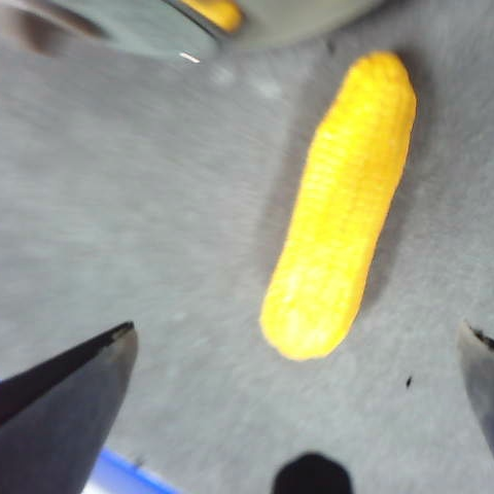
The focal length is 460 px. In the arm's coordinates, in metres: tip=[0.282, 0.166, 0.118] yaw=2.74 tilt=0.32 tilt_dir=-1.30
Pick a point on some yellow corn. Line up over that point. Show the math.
Yellow corn: at (358, 148)
Going straight down, the gripper lands at: (343, 294)
Gap right in the image ≈ 0.005 m
Gap up in the image ≈ 0.061 m
Image right, in the arm's axes = (cos(yaw), sin(yaw)) = (cos(2.74), sin(2.74)) = (-0.920, 0.391)
Image up, in the arm's axes = (-sin(yaw), cos(yaw)) = (-0.391, -0.920)
Move = gap right · image right + gap up · image up = 0.005 · (-0.920, 0.391) + 0.061 · (-0.391, -0.920) = (-0.028, -0.054) m
Goal = tip + move = (0.282, 0.166) + (-0.028, -0.054) = (0.254, 0.112) m
Length of the move = √((-0.028)² + (-0.054)²) = 0.061 m
Lined up before the move (within 0.02 m)? 0.061 ≥ 0.02, so no
